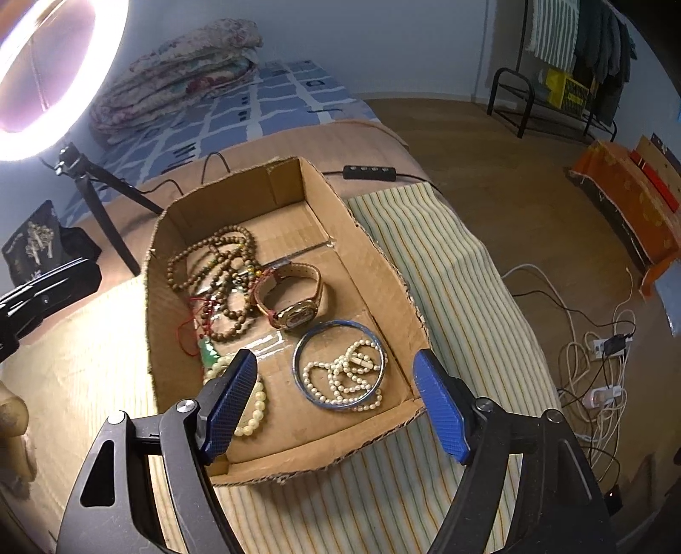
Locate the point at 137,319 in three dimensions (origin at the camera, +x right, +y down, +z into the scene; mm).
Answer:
(-224, 41, 234)

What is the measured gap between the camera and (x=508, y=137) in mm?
1047

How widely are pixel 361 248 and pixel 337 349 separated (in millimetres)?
81

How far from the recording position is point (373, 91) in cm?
128.0

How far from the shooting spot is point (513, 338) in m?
0.201

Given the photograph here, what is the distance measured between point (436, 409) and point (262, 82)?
1.101m

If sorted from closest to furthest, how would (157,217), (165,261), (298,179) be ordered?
1. (165,261)
2. (298,179)
3. (157,217)

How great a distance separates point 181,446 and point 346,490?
0.152 meters

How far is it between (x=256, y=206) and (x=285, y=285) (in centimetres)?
10.9

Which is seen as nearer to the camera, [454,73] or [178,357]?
[178,357]

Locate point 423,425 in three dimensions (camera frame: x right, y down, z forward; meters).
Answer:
(0.067, 0.108, 0.171)

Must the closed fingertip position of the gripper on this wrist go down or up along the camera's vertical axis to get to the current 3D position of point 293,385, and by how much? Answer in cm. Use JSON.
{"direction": "down", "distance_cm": 4.1}

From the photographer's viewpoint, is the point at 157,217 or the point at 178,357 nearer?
the point at 178,357

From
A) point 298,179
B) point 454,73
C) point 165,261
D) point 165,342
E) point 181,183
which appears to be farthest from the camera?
point 454,73

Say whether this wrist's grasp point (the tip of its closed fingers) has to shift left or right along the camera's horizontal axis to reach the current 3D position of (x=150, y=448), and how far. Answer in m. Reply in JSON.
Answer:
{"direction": "left", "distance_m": 0.058}

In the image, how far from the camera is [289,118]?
1.619ft

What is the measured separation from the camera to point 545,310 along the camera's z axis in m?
0.538

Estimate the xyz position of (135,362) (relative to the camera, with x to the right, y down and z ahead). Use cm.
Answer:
(-21.0, 8.3, 20.7)

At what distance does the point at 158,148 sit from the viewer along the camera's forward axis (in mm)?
524

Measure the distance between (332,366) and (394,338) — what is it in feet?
0.166

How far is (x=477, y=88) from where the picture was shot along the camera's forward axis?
1.259 metres

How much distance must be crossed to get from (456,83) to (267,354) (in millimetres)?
1964

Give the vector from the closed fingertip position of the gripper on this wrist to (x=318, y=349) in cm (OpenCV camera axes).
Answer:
(-1.4, 1.6, 7.3)

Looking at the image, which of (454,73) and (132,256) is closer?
(132,256)

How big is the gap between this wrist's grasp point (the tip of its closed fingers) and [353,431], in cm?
6.8

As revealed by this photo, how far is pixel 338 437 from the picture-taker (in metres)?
0.154

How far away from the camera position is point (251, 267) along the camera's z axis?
23.4 centimetres
